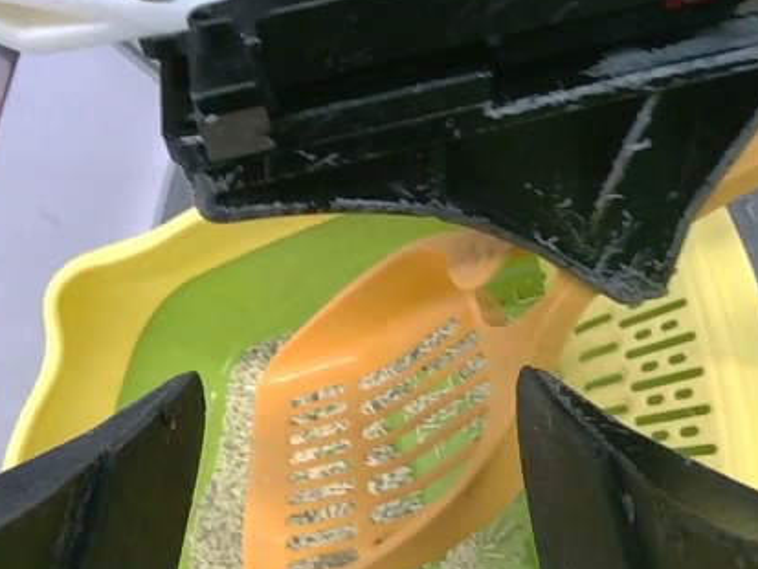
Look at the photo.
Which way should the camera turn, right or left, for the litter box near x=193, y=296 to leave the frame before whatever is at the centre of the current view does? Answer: Right
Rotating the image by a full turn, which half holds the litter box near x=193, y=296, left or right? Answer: Left
